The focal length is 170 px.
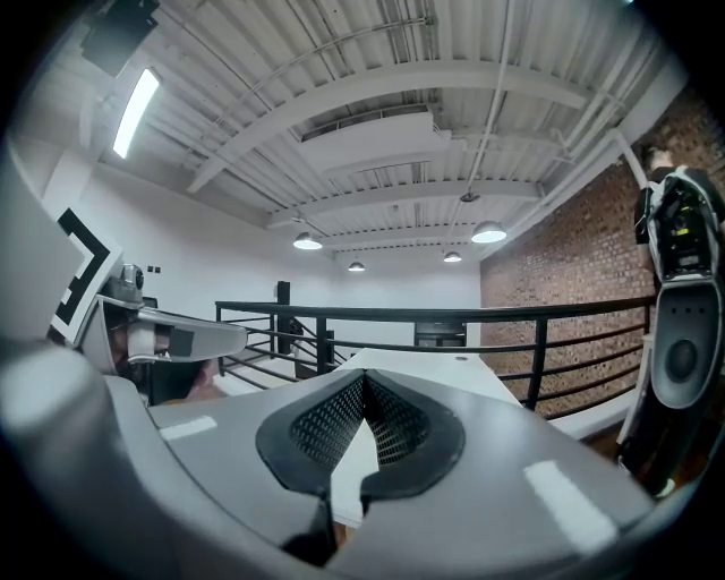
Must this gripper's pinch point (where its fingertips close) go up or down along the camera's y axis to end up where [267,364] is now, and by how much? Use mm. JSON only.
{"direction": "down", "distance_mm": 1064}

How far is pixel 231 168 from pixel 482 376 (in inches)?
151.06

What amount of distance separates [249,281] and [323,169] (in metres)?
3.10

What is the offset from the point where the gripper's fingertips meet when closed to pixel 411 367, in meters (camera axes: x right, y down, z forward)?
(0.207, 0.284, 0.550)

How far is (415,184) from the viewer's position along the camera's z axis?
2.67 metres

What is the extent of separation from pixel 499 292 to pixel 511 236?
166.7cm

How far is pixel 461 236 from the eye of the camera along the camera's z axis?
438.3cm

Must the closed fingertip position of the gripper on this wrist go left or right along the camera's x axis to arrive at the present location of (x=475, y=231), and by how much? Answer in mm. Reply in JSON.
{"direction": "right", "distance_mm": 1613}

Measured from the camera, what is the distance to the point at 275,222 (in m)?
3.68

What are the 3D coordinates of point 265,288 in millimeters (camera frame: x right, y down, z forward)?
(-2540, 44, 4090)

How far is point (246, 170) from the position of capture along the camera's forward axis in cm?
222.2

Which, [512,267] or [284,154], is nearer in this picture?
[284,154]

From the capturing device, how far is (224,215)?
2.90 metres

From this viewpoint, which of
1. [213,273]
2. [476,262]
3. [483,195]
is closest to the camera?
[483,195]

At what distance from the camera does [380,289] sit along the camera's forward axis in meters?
6.63

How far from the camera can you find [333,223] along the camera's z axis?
4606mm

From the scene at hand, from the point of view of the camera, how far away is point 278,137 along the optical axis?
1693mm

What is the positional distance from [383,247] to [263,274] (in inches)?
176.69

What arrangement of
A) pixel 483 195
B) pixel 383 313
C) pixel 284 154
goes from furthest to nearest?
pixel 483 195 > pixel 284 154 > pixel 383 313

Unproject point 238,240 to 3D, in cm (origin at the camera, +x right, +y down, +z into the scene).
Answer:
(-281.0, -103.3, 328.0)

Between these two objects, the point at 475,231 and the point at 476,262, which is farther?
the point at 476,262

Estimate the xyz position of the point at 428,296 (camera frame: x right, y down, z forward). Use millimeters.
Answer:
(2409, 356, 6067)

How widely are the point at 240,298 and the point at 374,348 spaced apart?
3.78 meters

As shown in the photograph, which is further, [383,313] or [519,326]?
[519,326]

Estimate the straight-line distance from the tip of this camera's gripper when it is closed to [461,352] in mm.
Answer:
968

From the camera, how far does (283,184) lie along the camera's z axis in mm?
2737

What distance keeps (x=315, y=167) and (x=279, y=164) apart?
0.86 m
